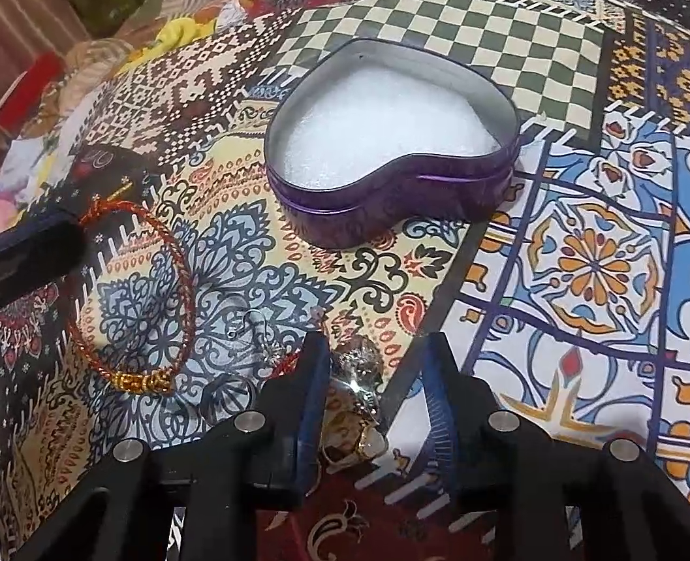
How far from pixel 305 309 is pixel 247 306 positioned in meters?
0.023

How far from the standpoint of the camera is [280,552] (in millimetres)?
100

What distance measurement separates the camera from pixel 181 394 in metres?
0.142

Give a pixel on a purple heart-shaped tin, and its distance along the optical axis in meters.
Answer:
(390, 168), 0.132 meters

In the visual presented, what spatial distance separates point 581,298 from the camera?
0.129m

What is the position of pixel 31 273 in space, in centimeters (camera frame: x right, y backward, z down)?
(-10.0, -10.0, 0.0)

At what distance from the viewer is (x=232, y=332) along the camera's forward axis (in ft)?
0.489

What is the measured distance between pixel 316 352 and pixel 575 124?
6.36 inches

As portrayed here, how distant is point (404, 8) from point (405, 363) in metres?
0.215

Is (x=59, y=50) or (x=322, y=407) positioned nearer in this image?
(x=322, y=407)

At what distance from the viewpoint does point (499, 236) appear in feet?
0.492

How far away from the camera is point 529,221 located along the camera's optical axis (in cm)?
14.9

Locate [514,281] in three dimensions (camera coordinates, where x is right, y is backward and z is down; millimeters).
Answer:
(61, -137, 1)

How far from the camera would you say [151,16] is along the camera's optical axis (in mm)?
849

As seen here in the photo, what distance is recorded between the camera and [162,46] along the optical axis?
0.488 meters

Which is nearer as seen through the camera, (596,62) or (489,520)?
(489,520)

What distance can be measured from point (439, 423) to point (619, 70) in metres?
0.219

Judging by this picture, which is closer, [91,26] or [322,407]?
[322,407]
